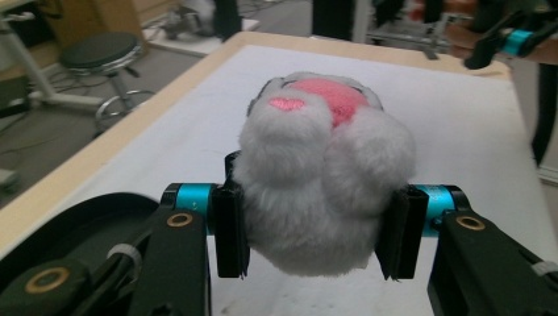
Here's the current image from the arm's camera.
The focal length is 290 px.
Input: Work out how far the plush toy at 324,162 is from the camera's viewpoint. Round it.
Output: 8 cm.
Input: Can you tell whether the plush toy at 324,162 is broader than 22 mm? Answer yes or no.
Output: Yes.
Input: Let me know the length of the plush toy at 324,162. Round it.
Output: 6 cm.
